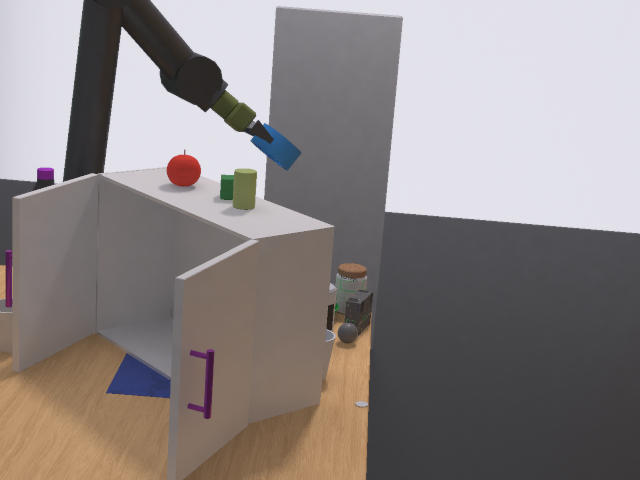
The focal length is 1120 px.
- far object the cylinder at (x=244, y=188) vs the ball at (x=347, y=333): the ball
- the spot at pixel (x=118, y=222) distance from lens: 2.09 m
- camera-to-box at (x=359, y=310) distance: 2.20 m
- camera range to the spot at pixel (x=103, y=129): 2.19 m
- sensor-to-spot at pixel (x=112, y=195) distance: 2.07 m
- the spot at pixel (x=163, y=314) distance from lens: 2.22 m
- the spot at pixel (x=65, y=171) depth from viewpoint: 2.21 m
